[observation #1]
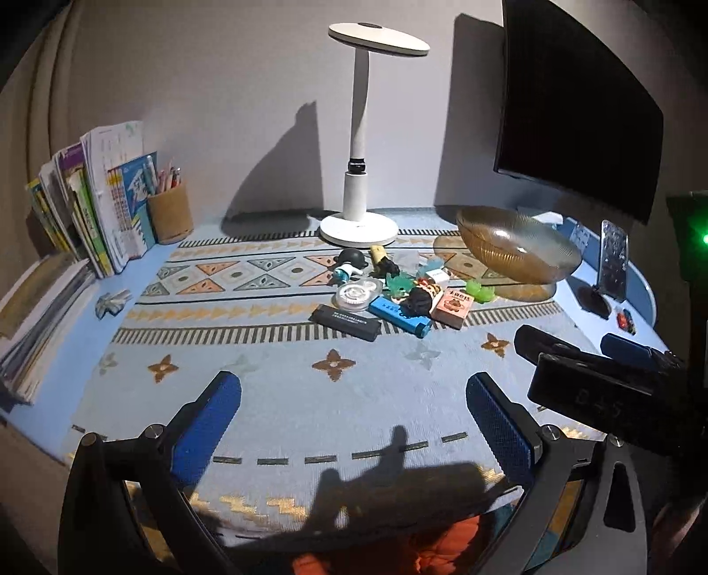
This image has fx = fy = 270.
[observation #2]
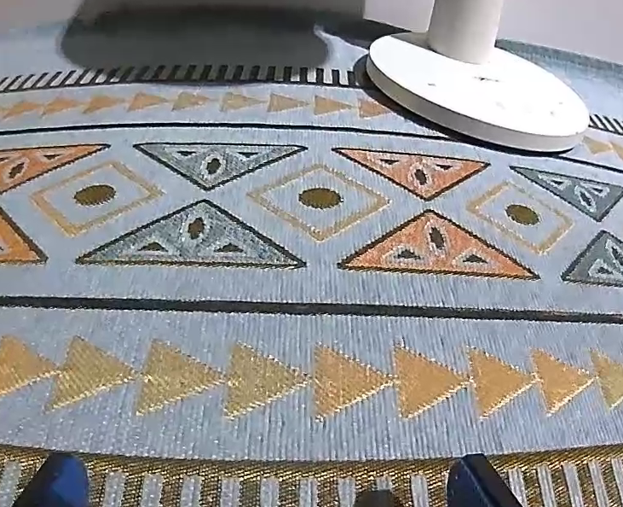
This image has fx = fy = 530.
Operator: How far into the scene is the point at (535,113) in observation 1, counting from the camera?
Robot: The depth is 15.3 inches.
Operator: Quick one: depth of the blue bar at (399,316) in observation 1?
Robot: About 12.7 inches from the camera.
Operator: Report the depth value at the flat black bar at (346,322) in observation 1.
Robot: Depth: 12.3 inches.
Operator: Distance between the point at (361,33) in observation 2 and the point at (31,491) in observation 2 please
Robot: Around 15.7 inches.
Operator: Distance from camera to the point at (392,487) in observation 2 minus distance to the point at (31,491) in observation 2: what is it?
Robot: The point at (392,487) in observation 2 sits 2.0 inches further back.
